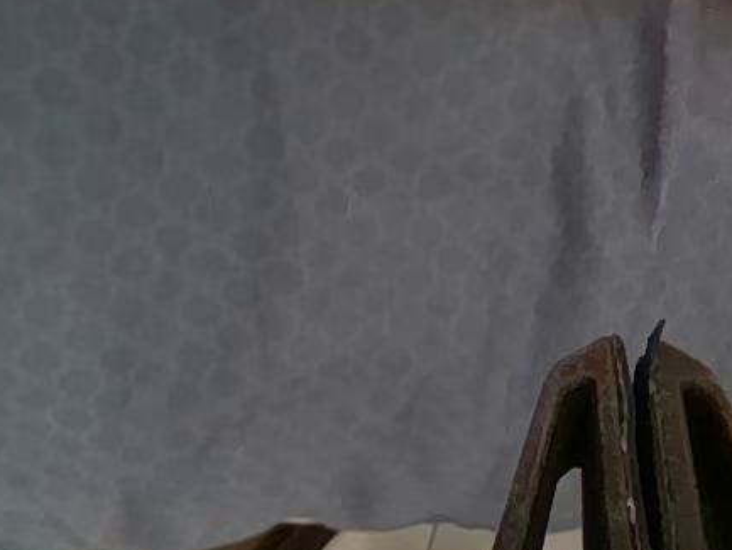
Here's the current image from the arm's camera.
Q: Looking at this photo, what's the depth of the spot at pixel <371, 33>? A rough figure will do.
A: Around 185mm
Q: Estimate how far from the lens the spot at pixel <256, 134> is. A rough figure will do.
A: Around 186mm
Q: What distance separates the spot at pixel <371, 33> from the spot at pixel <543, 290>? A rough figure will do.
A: Around 59mm
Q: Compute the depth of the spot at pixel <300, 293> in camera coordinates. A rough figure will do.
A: Around 198mm
